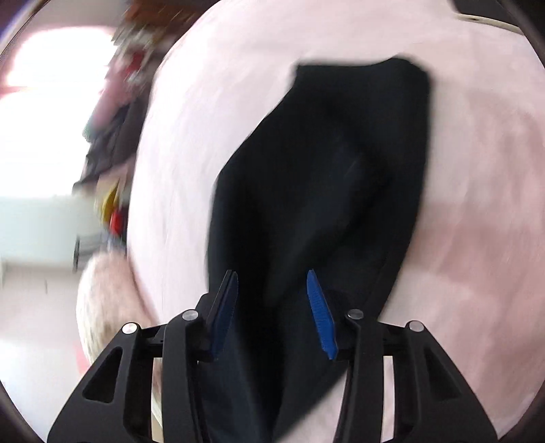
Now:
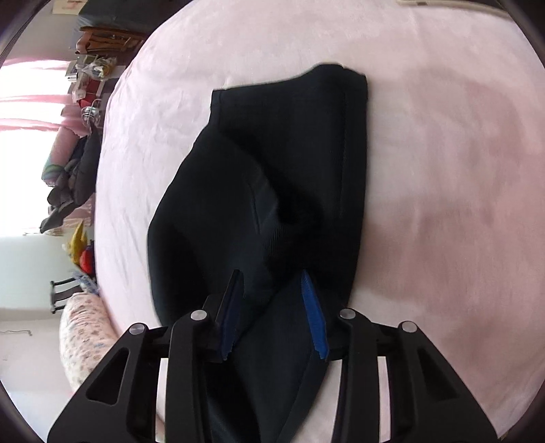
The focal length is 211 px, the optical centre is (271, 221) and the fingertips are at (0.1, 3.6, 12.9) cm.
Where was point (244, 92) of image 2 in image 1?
[324, 69]
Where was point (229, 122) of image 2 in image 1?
[312, 92]
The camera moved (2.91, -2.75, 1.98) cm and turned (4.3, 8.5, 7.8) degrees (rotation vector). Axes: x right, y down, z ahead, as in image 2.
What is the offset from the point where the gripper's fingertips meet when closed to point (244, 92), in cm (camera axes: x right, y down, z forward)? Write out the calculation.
Match in image 1: (324, 69)
Lens distortion: too large to triangulate
Estimated depth ≈ 15.0 cm
Right of the camera ≈ -2.2 cm
Down from the camera ≈ -10.7 cm
Offset = (right, down, depth) − fingertips = (-2.2, -10.7, 15.0) − (0.1, 3.6, 12.9) = (-2.3, -14.3, 2.1) cm
Is that point where the fingertips would close? no
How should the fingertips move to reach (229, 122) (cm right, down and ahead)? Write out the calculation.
Match in image 1: (312, 92)
Lens distortion: too large to triangulate
Estimated depth ≈ 15.8 cm
Right of the camera ≈ -3.5 cm
Down from the camera ≈ -8.2 cm
Offset = (right, down, depth) − fingertips = (-3.5, -8.2, 15.8) − (0.1, 3.6, 12.9) = (-3.6, -11.8, 2.9) cm
Is that point where the fingertips would close? no
